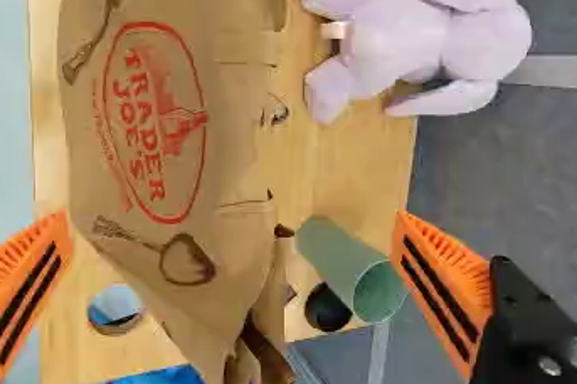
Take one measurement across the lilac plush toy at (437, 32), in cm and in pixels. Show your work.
Actual span ≈ 22.9 cm
Endpoints: (343, 37), (532, 28)
Apparent span = √((532 - 343)² + (37 - 28)²) = 189 px
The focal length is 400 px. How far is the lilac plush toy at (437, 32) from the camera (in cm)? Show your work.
Depth = focal length · actual span / apparent span = 400 · 22.9 / 189 = 48.5 cm
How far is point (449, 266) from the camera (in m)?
0.138
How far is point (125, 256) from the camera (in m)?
0.383
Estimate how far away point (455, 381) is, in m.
0.692
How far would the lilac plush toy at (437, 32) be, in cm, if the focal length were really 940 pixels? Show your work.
Depth = focal length · actual span / apparent span = 940 · 22.9 / 189 = 113.9 cm
